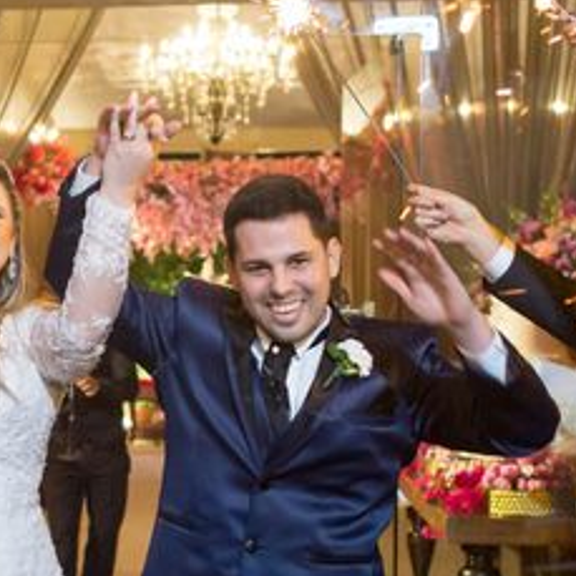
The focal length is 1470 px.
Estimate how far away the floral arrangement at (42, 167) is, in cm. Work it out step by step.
Edges: (60, 141), (21, 197)
Physical size ≈ 17.7 cm
Apparent size = √((60 - 21)² + (197 - 141)²) = 68 px
Depth = focal length × physical size / apparent size = 1470 × 17.7 / 68 = 382.6 cm
